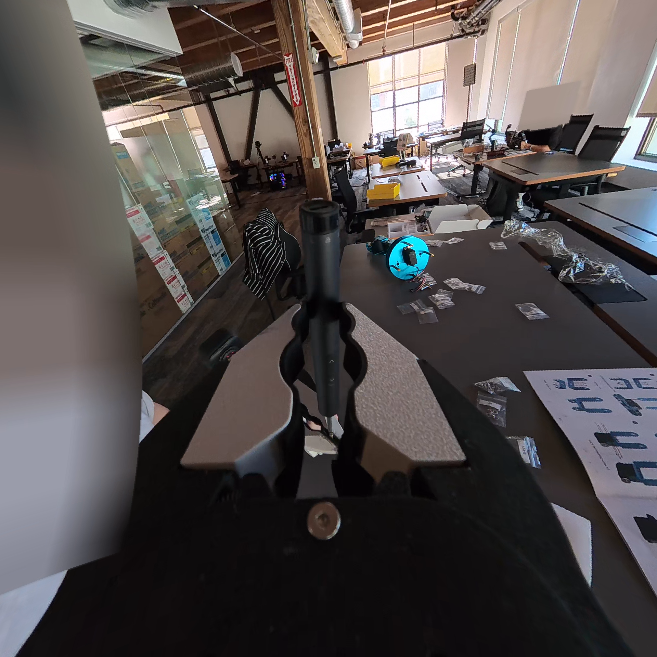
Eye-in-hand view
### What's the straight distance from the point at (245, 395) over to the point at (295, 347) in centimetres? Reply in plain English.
The vector from the point at (245, 395) to the point at (295, 347) has a length of 2.8 cm.

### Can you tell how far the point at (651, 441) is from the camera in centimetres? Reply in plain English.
The picture puts the point at (651, 441) at a depth of 35.6 cm.

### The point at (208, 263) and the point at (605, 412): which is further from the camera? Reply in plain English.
When the point at (208, 263) and the point at (605, 412) are compared by camera distance, the farther is the point at (208, 263).

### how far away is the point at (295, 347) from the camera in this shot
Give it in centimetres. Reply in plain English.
The camera sees the point at (295, 347) at a depth of 10.3 cm.

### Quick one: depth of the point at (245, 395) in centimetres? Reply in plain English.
The camera's distance to the point at (245, 395) comes out to 8.1 cm.

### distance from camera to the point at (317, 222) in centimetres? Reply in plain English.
The distance between the lens and the point at (317, 222) is 11.6 cm.

